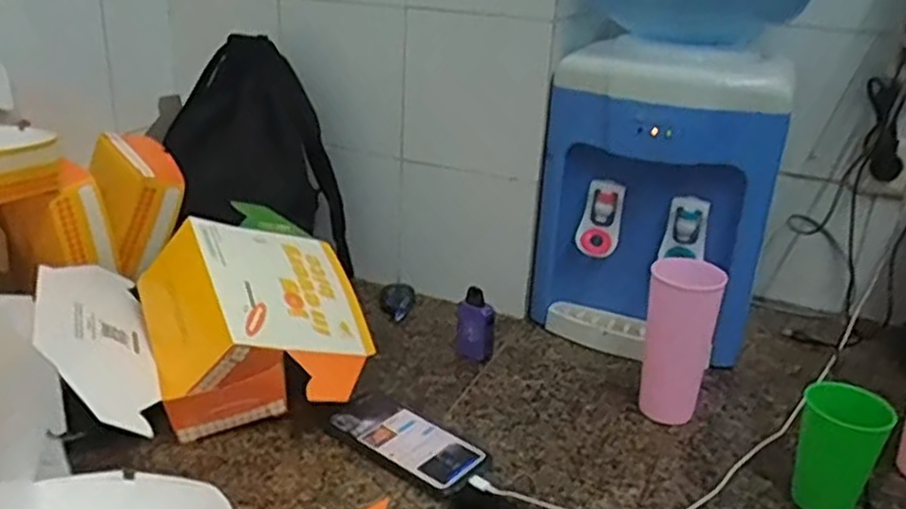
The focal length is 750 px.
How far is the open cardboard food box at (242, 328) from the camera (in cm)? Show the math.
Opposite edges: (148, 342), (355, 291)
Actual span ≈ 23.2 cm
Span in the image = √((355 − 148)² + (342 − 291)²) = 213 px
Depth = focal length × actual span ÷ span in the image = 750 × 23.2 ÷ 213 = 81.7 cm
